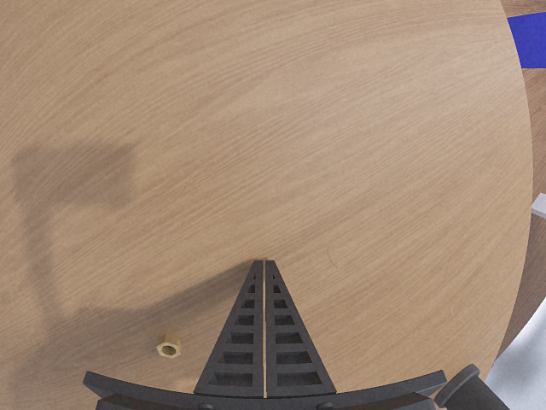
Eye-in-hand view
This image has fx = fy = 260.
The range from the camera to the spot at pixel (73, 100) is 8 centimetres.
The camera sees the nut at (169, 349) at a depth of 13 centimetres.
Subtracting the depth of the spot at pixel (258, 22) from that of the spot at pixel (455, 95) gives 3 centimetres.
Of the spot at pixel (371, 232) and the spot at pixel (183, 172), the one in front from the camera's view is the spot at pixel (183, 172).
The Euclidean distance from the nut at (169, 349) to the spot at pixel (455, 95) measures 24 centimetres.
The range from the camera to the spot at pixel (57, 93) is 8 centimetres.
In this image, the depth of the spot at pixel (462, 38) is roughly 12 centimetres.
